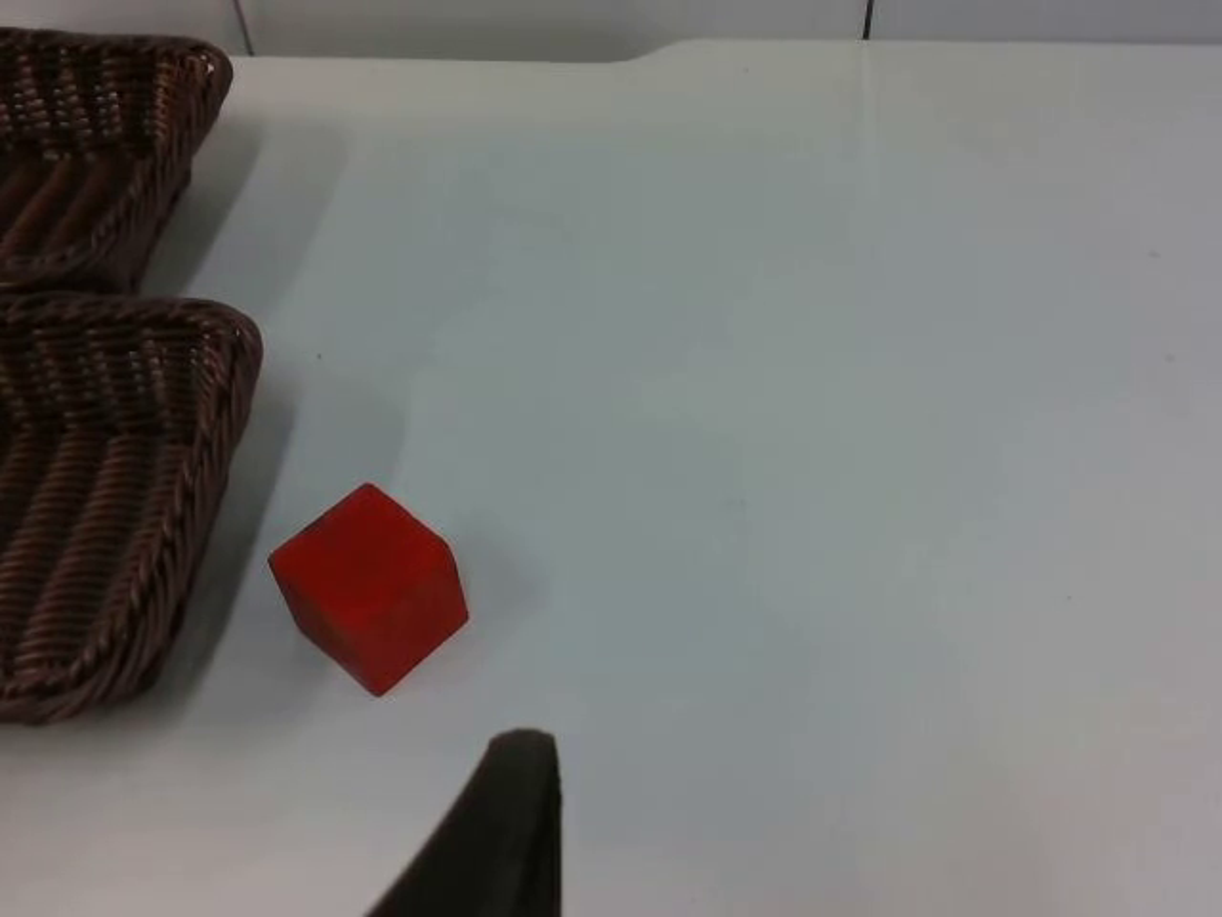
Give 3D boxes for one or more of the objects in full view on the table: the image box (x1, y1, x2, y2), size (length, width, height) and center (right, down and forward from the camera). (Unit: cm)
1. red cube: [269, 483, 468, 695], [5.1, 4.9, 5.1], [-8.9, 5.3, 43.5] cm

